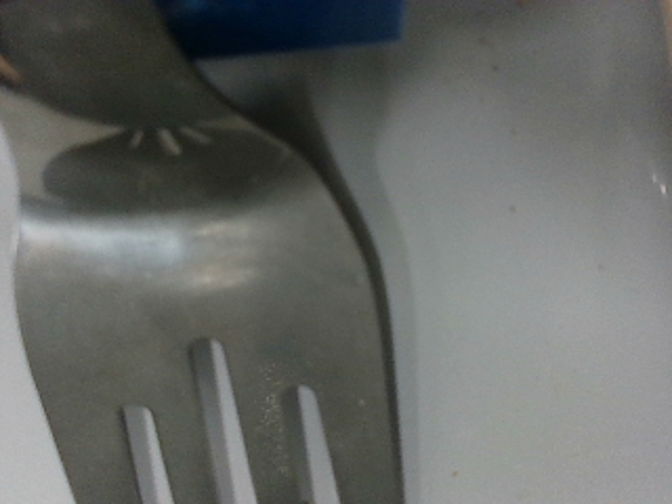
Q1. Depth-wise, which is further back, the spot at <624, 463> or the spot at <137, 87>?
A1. In terms of distance to the camera, between the spot at <624, 463> and the spot at <137, 87> the larger belongs to the spot at <624, 463>.

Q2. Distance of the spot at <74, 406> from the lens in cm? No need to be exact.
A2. The distance from the camera to the spot at <74, 406> is 8cm.

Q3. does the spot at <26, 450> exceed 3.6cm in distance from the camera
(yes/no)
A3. Yes

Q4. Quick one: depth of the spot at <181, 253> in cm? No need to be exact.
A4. The spot at <181, 253> has a depth from the camera of 7cm.

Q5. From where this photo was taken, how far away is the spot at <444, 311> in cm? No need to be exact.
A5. The range from the camera to the spot at <444, 311> is 8cm.

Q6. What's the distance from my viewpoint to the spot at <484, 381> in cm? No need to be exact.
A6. In camera coordinates, the spot at <484, 381> has a depth of 8cm.

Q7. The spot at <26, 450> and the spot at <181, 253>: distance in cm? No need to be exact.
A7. Straight-line distance, the spot at <26, 450> to the spot at <181, 253>: 4cm.

